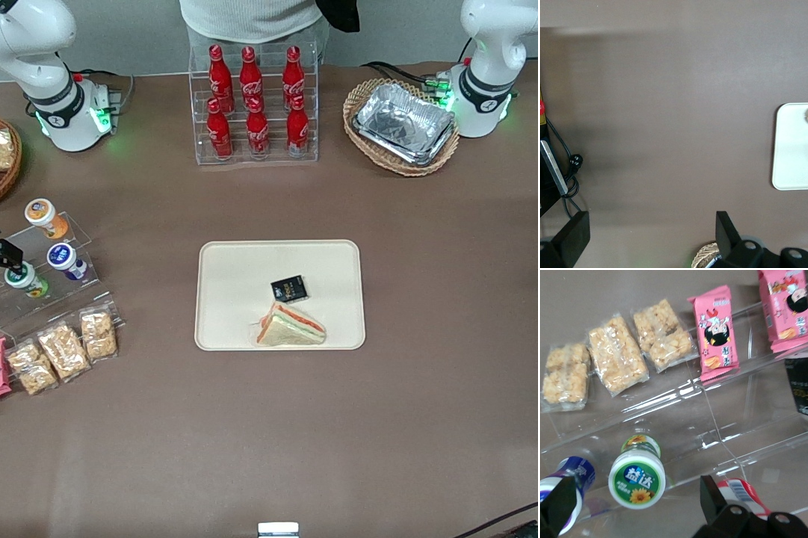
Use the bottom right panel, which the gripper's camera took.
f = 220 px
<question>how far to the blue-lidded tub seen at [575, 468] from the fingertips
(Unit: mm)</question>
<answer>133</answer>
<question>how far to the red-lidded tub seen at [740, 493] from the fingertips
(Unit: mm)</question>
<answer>103</answer>
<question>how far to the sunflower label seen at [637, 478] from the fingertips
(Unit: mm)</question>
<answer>52</answer>
